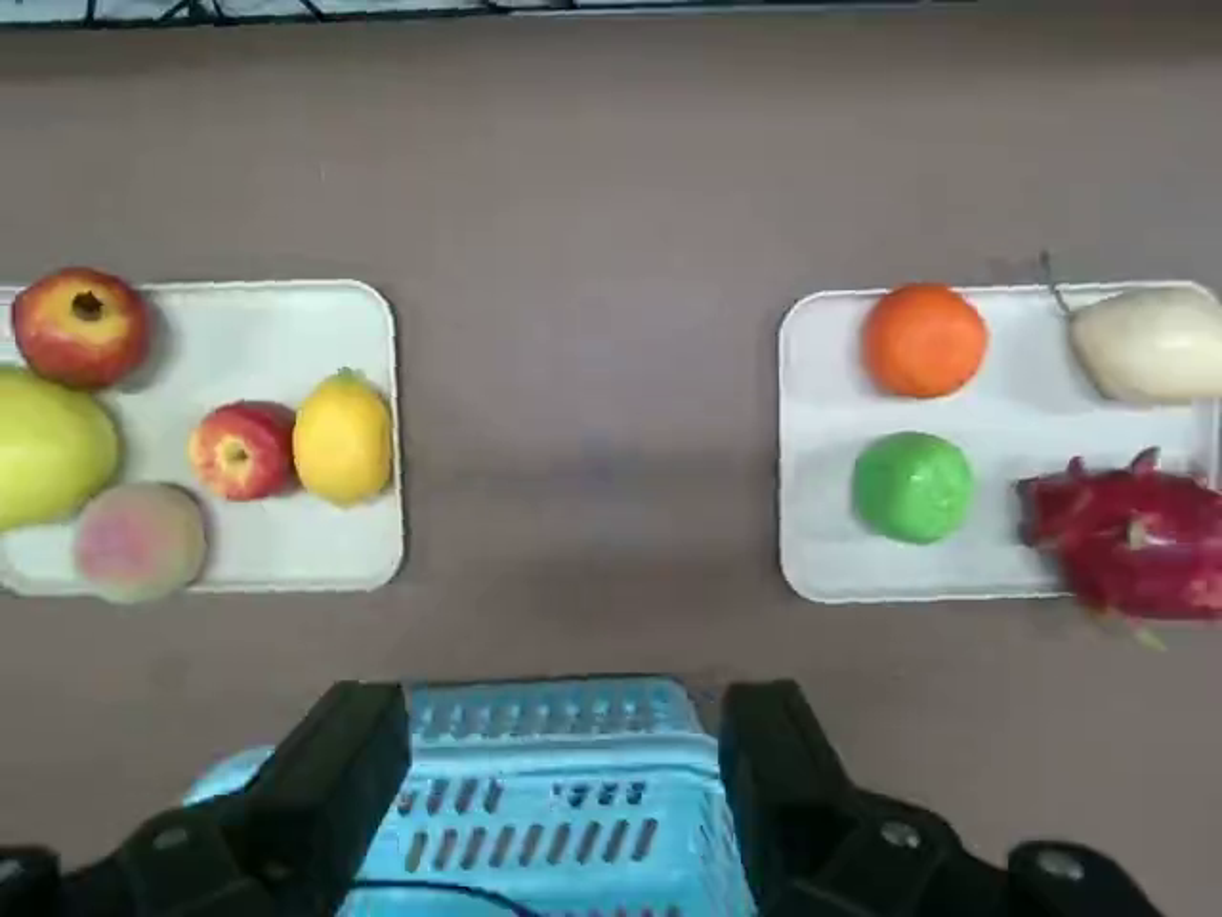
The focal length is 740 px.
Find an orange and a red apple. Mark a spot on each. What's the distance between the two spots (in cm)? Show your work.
Orange: at (923, 335), depth ≈ 45.1 cm
Red apple: at (83, 325), depth ≈ 45.6 cm
Offset across the image ≈ 52.0 cm
Depth offset = 45.6 - 45.1 = 0.5 cm
Straight-line distance = sqrt(offset across the image^2 + depth offset^2) = sqrt(52.0^2 + 0.5^2) = 52.0 cm
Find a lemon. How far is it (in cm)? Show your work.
Location: (340, 434)
Edges: (342, 371), (342, 505)
Size in the image = 505 - 371 = 134 px
True size ≈ 8.9 cm
Depth = focal length * true size / size in the image = 740 * 8.9 / 134 = 49.1 cm
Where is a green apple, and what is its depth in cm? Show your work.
Location: (58, 434)
Edges: (60, 386), (60, 518)
Size in the image = 518 - 386 = 132 px
True size ≈ 8.9 cm
Depth = focal length * true size / size in the image = 740 * 8.9 / 132 = 49.9 cm
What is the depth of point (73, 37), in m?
0.503
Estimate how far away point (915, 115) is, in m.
0.502
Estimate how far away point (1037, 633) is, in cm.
53.8
